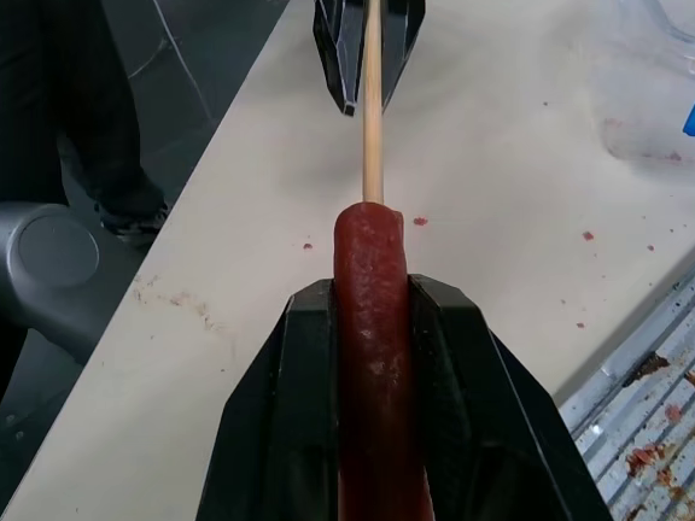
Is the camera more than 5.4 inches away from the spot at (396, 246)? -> nope
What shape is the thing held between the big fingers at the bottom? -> It is a long cylinder with a rounded end.
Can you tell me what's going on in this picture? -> Black gripper fingers hold a reddish-brown sausage-like item with a wooden stick at its end, above a pale, stained table, with a second black gripper at the stick.
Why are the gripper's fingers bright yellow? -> They're black, not yellow.
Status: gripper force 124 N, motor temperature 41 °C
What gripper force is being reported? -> The reported gripper force is 124 N.
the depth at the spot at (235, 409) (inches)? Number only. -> 2.5
